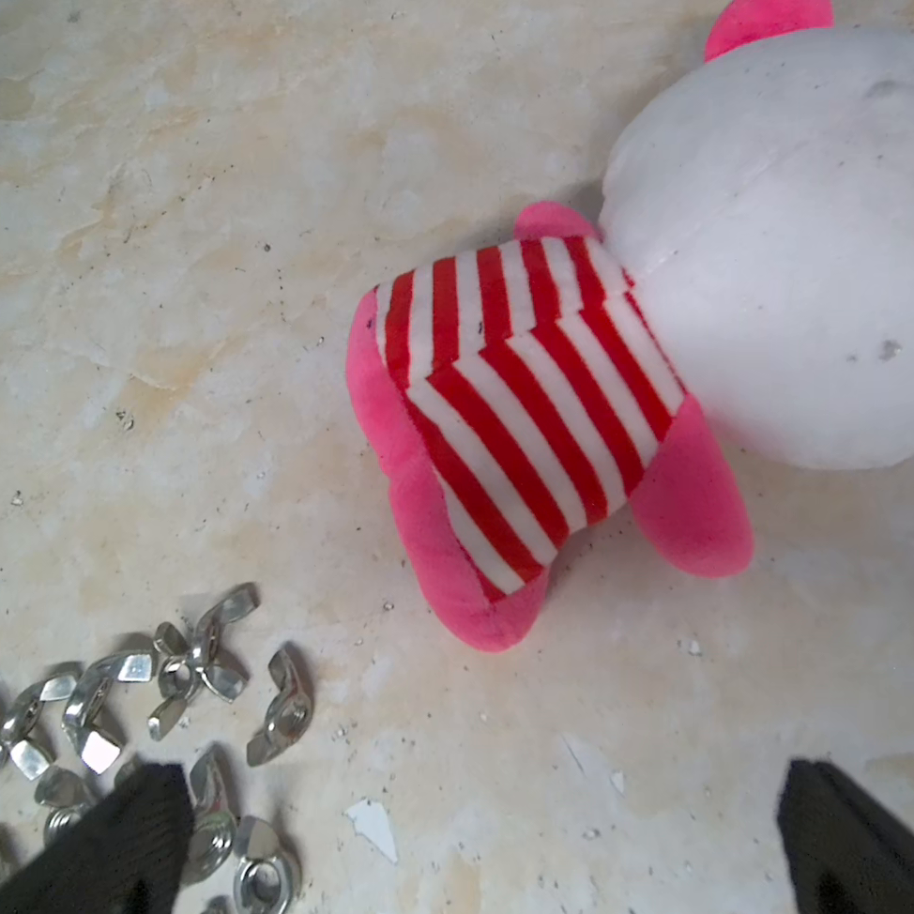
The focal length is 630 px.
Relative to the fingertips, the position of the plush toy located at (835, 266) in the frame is higher.
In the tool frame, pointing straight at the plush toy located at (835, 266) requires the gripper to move up.
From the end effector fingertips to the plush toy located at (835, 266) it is 0.126 meters.
